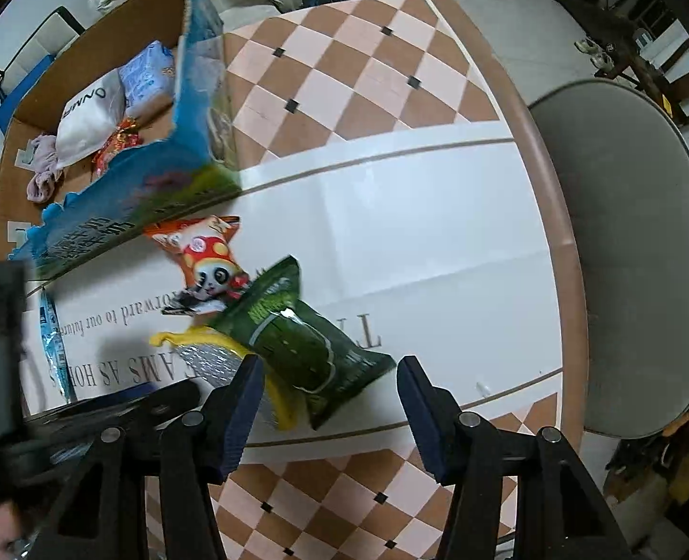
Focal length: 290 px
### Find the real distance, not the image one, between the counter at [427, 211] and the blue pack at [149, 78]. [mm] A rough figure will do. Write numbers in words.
two hundred ninety-six millimetres

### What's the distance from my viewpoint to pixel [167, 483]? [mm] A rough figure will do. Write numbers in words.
forty-two millimetres

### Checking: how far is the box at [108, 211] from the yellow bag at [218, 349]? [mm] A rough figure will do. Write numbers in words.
one hundred thirty-seven millimetres

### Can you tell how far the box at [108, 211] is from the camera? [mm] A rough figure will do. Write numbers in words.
one hundred sixty-three millimetres

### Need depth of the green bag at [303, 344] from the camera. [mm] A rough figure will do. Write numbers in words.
one hundred eighty-five millimetres

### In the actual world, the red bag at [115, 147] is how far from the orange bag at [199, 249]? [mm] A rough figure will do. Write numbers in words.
one hundred fifty-seven millimetres

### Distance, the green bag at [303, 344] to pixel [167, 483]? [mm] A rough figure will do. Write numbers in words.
one hundred forty-four millimetres

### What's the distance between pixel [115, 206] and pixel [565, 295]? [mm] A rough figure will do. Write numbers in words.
three hundred seventy-nine millimetres

